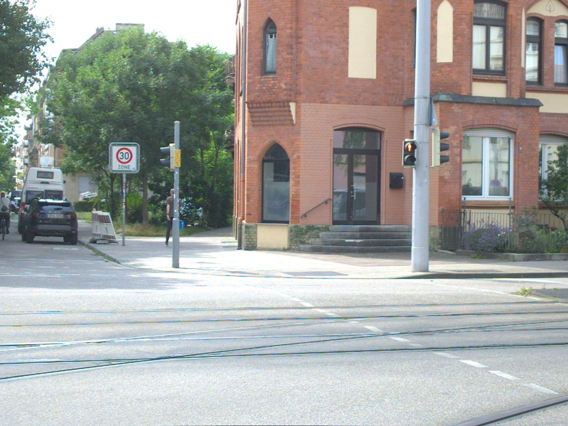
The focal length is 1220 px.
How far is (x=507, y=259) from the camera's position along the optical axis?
102 ft

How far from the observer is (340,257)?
32.2 meters

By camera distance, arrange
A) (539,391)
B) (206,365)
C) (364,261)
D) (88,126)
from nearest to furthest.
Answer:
(539,391) → (206,365) → (364,261) → (88,126)

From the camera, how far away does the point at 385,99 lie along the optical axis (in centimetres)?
3540

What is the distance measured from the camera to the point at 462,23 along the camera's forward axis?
34272mm

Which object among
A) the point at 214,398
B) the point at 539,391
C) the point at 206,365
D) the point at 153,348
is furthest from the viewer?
the point at 153,348

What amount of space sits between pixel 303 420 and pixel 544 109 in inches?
1108

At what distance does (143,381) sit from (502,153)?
26.3 meters

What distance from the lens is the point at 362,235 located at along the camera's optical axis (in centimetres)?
3425

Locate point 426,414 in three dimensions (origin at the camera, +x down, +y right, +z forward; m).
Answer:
(1.41, 1.01, 8.60)

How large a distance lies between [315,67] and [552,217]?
9125 mm

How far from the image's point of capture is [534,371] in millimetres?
10840

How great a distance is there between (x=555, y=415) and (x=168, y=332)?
19.4 ft

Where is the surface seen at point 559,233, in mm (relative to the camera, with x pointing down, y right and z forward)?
(564, 7704, 34186)

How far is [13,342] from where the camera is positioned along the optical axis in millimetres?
12558

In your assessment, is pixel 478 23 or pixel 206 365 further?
pixel 478 23

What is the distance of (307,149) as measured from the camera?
3459 cm

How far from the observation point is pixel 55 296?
17864 millimetres

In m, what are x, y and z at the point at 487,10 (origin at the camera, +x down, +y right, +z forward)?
(-5.70, 5.77, 34.63)

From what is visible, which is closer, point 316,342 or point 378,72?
point 316,342

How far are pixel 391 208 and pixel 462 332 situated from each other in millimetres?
21423

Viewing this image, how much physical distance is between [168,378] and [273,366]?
129cm

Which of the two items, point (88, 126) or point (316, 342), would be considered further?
point (88, 126)
